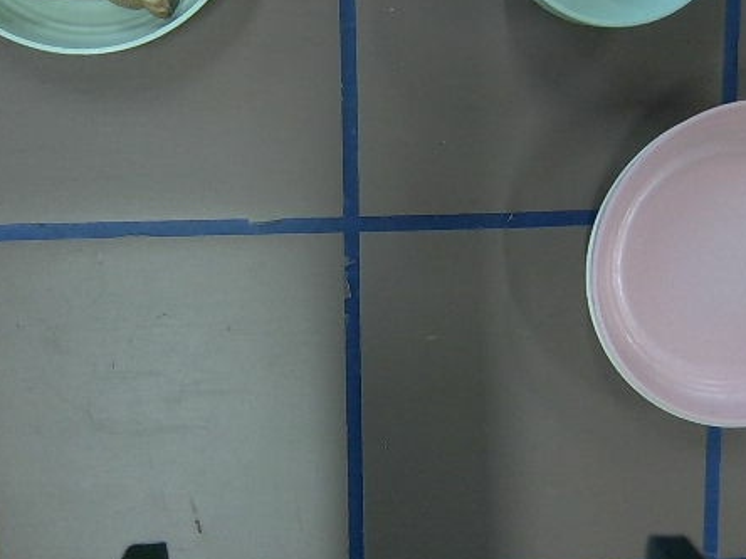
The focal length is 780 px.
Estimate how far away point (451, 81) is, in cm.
48.5
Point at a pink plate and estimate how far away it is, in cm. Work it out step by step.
Pixel: (731, 250)
Endpoints: (730, 104), (730, 425)
Size in pixels = 425 − 104 = 321 px
Actual size ≈ 20.0 cm
Distance = focal length × actual size / size in pixels = 780 × 20.0 / 321 = 48.6 cm
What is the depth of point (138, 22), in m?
0.46
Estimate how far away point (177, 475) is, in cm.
50.5
